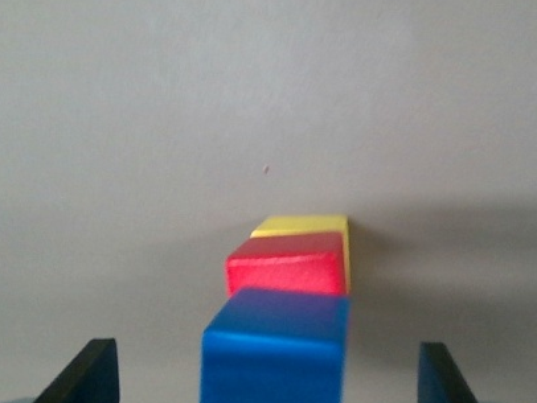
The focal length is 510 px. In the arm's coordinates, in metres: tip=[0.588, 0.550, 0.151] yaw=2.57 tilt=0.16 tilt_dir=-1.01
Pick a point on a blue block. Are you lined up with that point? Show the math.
Blue block: at (273, 346)
Where the gripper would land: (273, 355)
Error right in the image ~ 0.000 m
Error up in the image ~ 0.005 m
Image right, in the arm's axes = (cos(yaw), sin(yaw)) = (cos(2.57), sin(2.57)) = (-0.841, 0.541)
Image up, in the arm's axes = (-sin(yaw), cos(yaw)) = (-0.541, -0.841)
Move = error right * image right + error up * image up = 0.000 * (-0.841, 0.541) + 0.005 * (-0.541, -0.841) = (-0.003, -0.004) m
Target = tip + move = (0.588, 0.550) + (-0.003, -0.004) = (0.585, 0.546) m
Distance to move = sqrt((-0.003)**2 + (-0.004)**2) = 0.005 m
Lined up (within 0.02 m)? 0.005 < 0.02, so yes
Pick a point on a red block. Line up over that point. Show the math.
Red block: at (302, 263)
Where the gripper would land: (273, 355)
Error right in the image ~ 0.002 m
Error up in the image ~ 0.019 m
Image right, in the arm's axes = (cos(yaw), sin(yaw)) = (cos(2.57), sin(2.57)) = (-0.841, 0.541)
Image up, in the arm's axes = (-sin(yaw), cos(yaw)) = (-0.541, -0.841)
Move = error right * image right + error up * image up = 0.002 * (-0.841, 0.541) + 0.019 * (-0.541, -0.841) = (-0.012, -0.015) m
Target = tip + move = (0.588, 0.550) + (-0.012, -0.015) = (0.576, 0.535) m
Distance to move = sqrt((-0.012)**2 + (-0.015)**2) = 0.019 m
Lined up before the move (within 0.02 m)? 0.019 < 0.02, so yes
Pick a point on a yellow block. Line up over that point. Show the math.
Yellow block: at (318, 221)
Where the gripper would land: (273, 355)
Error right in the image ~ -0.001 m
Error up in the image ~ 0.023 m
Image right, in the arm's axes = (cos(yaw), sin(yaw)) = (cos(2.57), sin(2.57)) = (-0.841, 0.541)
Image up, in the arm's axes = (-sin(yaw), cos(yaw)) = (-0.541, -0.841)
Move = error right * image right + error up * image up = -0.001 * (-0.841, 0.541) + 0.023 * (-0.541, -0.841) = (-0.012, -0.020) m
Target = tip + move = (0.588, 0.550) + (-0.012, -0.020) = (0.576, 0.530) m
Distance to move = sqrt((-0.012)**2 + (-0.020)**2) = 0.023 m
Lined up before the move (within 0.02 m)? 0.023 >= 0.02, so no
